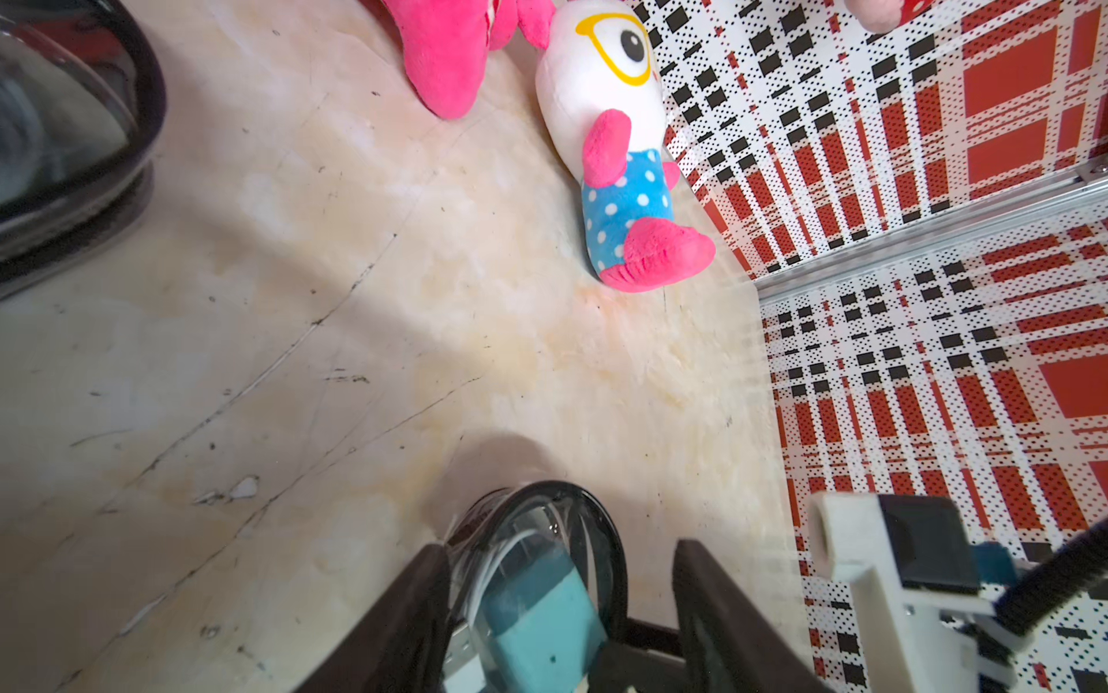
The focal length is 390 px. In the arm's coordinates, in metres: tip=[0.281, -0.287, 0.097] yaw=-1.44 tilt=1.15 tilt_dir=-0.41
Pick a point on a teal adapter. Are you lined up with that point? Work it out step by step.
Teal adapter: at (540, 618)
Going straight down, the gripper lands at: (387, 554)
Gap right in the image ≈ 0.045 m
Gap up in the image ≈ -0.021 m
Image right, in the arm's axes = (cos(yaw), sin(yaw)) = (cos(-1.44), sin(-1.44)) = (0.130, -0.991)
Image up, in the arm's axes = (-sin(yaw), cos(yaw)) = (0.991, 0.130)
Move = gap right × image right + gap up × image up = 0.045 × (0.130, -0.991) + (-0.021) × (0.991, 0.130) = (-0.015, -0.047) m
Target = tip + move = (0.281, -0.287) + (-0.015, -0.047) = (0.266, -0.334) m
Distance to move = √((-0.015)² + (-0.047)²) = 0.049 m
Lined up (within 0.02 m)? 0.049 ≥ 0.02, so no
